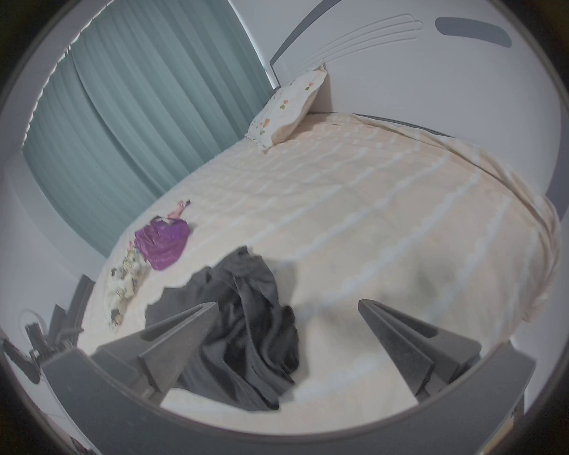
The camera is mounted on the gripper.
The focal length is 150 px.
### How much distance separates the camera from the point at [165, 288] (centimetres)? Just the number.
25.0

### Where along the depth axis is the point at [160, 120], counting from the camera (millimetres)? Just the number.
986

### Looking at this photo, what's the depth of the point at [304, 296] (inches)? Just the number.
6.9

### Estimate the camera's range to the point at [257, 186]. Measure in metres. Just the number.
0.402

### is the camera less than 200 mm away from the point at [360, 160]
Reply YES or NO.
NO.

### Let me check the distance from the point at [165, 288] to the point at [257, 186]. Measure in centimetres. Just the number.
32.4

